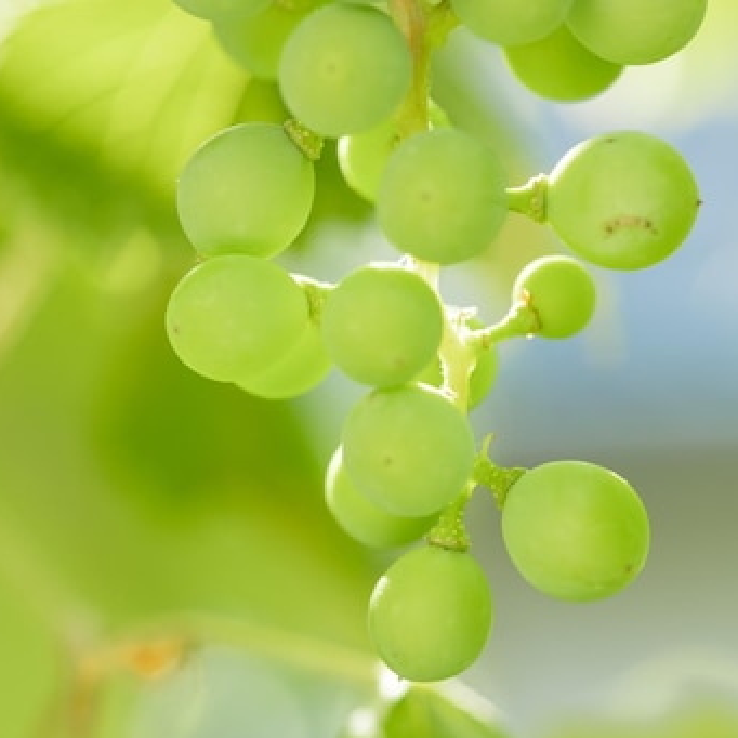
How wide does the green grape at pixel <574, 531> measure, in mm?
14 millimetres

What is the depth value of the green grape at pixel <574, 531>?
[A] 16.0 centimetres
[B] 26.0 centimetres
[B] 26.0 centimetres

